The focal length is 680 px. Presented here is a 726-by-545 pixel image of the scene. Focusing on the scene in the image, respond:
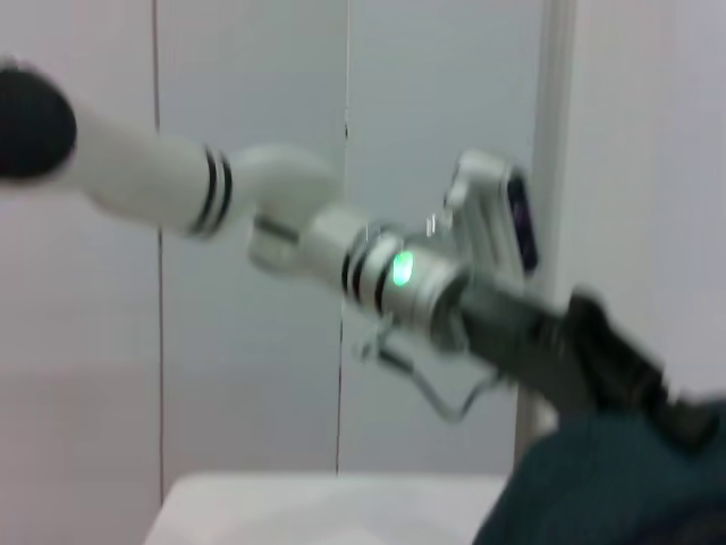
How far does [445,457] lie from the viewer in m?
1.632

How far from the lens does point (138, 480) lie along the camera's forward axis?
165.1 centimetres

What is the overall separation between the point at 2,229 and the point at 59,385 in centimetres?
37.3

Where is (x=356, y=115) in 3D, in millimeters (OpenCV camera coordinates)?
(-30, -345, 1489)

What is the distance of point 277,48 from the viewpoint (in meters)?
1.494

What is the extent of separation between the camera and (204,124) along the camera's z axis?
152.3cm

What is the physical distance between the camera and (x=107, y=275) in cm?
155.6

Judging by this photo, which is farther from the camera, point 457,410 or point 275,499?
point 457,410

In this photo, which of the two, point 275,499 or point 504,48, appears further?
point 504,48

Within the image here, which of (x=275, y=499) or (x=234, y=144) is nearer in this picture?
(x=275, y=499)

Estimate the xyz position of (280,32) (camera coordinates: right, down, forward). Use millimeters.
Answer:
(-193, -521, 1487)

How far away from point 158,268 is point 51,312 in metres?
0.263

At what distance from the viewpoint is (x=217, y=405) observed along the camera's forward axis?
63.94 inches

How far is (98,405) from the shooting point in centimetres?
161.2

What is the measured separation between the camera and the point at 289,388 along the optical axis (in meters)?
1.616

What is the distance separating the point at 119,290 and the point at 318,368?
0.483m

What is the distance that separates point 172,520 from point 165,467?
1.126 m

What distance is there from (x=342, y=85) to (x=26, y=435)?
109.0 cm

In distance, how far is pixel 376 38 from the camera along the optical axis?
57.00 inches

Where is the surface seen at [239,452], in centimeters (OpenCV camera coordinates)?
(-31.3, 42.6, 165.2)

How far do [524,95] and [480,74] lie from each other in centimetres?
10.3
